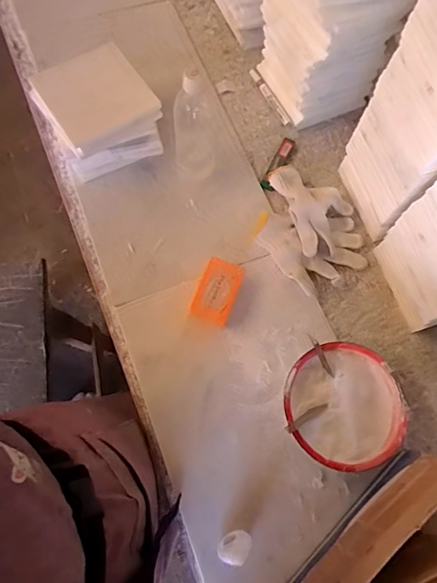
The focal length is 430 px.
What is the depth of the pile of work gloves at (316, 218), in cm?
72.0
